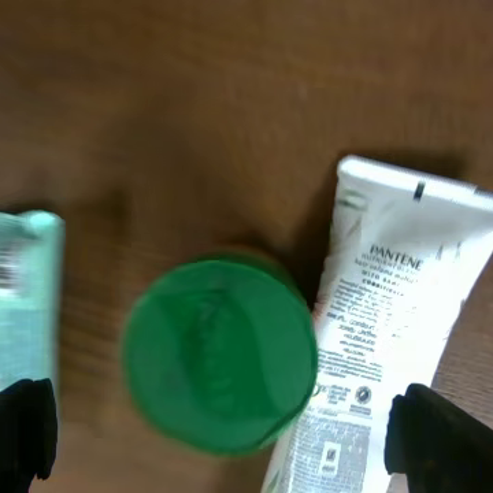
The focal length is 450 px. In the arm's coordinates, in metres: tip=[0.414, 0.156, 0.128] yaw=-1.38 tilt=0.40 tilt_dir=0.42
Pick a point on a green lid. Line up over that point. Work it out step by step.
Green lid: pixel (221, 344)
Going straight down, the gripper lands at: (230, 346)
Offset right in the image ≈ -0.004 m
Offset up in the image ≈ 0.001 m
Image right, in the arm's axes = (cos(yaw), sin(yaw)) = (cos(-1.38), sin(-1.38)) = (0.190, -0.982)
Image up, in the arm's axes = (-sin(yaw), cos(yaw)) = (0.982, 0.190)
Move = offset right * image right + offset up * image up = -0.004 * (0.190, -0.982) + 0.001 * (0.982, 0.190) = (0.000, 0.004) m
New position = tip + move = (0.414, 0.156) + (0.000, 0.004) = (0.414, 0.160) m
Length of the move = sqrt(0.000^2 + 0.004^2) = 0.004 m
Lined up before moving (within 0.02 m)? 0.004 < 0.02, so yes
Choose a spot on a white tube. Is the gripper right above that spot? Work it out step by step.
White tube: pixel (418, 223)
Going straight down, the gripper lands at: (230, 346)
Offset right in the image ≈ 0.077 m
Offset up in the image ≈ 0.041 m
Image right, in the arm's axes = (cos(yaw), sin(yaw)) = (cos(-1.38), sin(-1.38)) = (0.190, -0.982)
Image up, in the arm's axes = (-sin(yaw), cos(yaw)) = (0.982, 0.190)
Move = offset right * image right + offset up * image up = 0.077 * (0.190, -0.982) + 0.041 * (0.982, 0.190) = (0.055, -0.068) m
New position = tip + move = (0.414, 0.156) + (0.055, -0.068) = (0.469, 0.088) m
Length of the move = sqrt(0.055^2 + (-0.068)^2) = 0.087 m
Lined up (within 0.02 m)? 0.087 >= 0.02, so no
